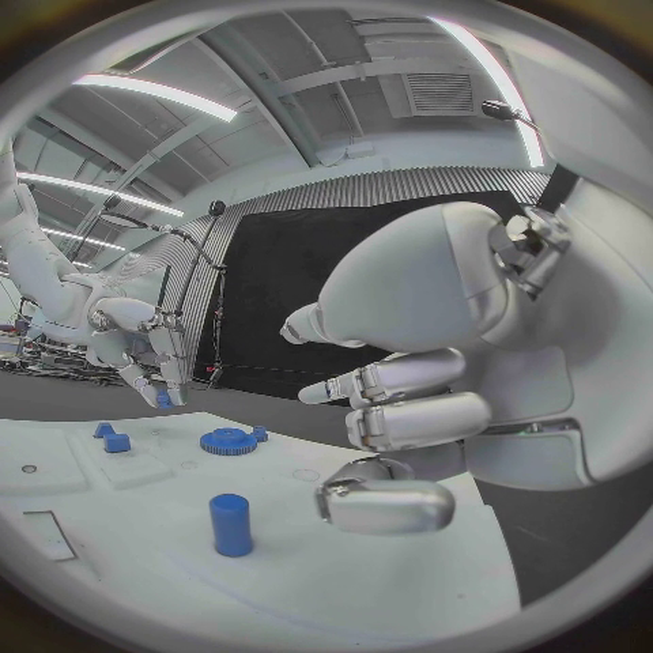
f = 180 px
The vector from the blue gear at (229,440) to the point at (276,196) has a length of 79.1 inches.
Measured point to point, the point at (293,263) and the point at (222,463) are 44.7 inches apart.
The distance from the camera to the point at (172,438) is 7.6 inches.
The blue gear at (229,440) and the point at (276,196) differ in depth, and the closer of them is the blue gear at (229,440).
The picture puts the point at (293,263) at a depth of 44.4 inches.
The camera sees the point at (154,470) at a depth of 4.4 inches.
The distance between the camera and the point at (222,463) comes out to 6.4 inches.
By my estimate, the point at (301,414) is 17.4 inches from the camera.
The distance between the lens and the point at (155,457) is 5.3 inches.
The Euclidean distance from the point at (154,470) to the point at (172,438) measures 3.7 inches.
